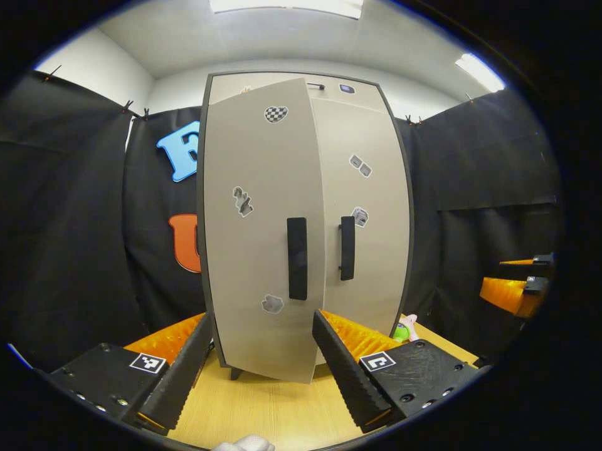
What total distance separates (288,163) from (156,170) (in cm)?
78.5

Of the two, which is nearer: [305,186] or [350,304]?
[305,186]

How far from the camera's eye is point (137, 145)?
2.192 ft

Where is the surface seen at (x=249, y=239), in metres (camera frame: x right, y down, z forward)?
(-0.090, 0.028, 0.340)

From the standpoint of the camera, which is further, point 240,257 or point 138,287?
point 138,287

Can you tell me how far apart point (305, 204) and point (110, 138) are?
0.961 m

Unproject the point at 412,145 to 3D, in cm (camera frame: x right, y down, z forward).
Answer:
(66.1, -50.9, 93.9)

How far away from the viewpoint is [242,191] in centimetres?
33.8

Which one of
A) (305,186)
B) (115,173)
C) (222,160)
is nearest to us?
(305,186)

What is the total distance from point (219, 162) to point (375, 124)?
35.7cm

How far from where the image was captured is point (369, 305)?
391 mm

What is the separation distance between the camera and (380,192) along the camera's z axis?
0.375 metres

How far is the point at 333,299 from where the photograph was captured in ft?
1.148

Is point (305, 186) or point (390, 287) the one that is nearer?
point (305, 186)

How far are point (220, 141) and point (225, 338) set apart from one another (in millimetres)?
500

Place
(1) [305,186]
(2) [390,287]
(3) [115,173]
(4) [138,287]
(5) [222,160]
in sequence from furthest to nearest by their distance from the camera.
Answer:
1. (4) [138,287]
2. (3) [115,173]
3. (2) [390,287]
4. (5) [222,160]
5. (1) [305,186]

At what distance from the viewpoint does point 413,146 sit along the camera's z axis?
0.939 meters

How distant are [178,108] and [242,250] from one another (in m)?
0.998

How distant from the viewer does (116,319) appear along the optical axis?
1.615ft

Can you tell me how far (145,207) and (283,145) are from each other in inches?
30.36

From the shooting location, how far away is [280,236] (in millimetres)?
323

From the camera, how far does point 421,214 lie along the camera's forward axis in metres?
0.936

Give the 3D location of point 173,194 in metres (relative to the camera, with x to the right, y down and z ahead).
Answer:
(-0.562, -0.163, 0.752)
